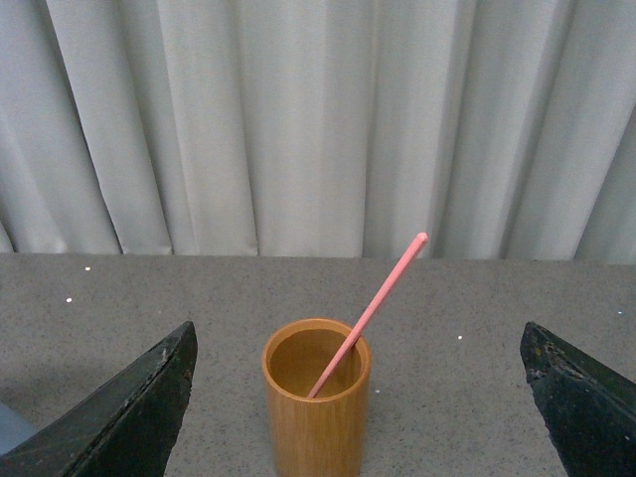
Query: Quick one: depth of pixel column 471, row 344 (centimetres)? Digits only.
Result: 47.5
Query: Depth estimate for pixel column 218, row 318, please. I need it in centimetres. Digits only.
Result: 51.6
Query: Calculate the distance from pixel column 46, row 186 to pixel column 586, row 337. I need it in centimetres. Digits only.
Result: 77.2
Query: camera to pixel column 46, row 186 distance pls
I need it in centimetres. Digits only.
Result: 58.4
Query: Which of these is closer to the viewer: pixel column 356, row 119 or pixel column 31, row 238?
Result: pixel column 356, row 119
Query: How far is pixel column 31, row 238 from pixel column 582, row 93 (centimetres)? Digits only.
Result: 87.7
